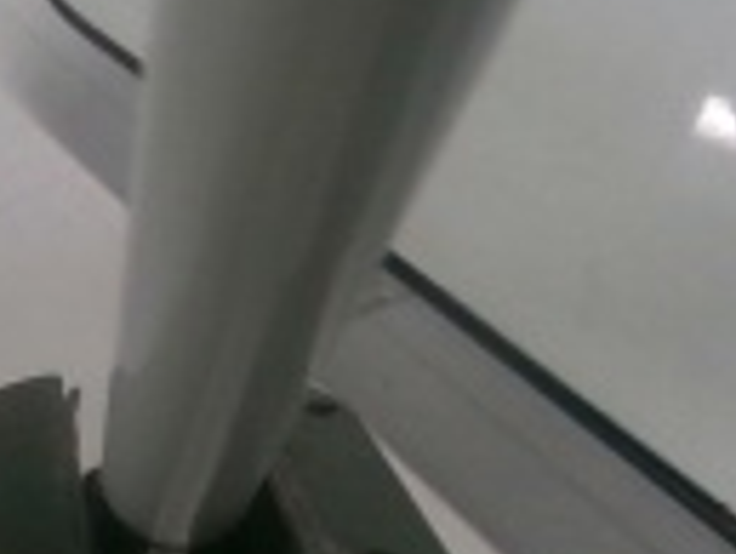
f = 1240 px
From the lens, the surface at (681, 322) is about 17.7cm away.
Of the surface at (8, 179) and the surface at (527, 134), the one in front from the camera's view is the surface at (527, 134).
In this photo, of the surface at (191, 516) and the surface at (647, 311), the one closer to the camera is the surface at (191, 516).
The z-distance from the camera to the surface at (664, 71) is 19.1cm.
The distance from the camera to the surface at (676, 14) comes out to 19.3cm.
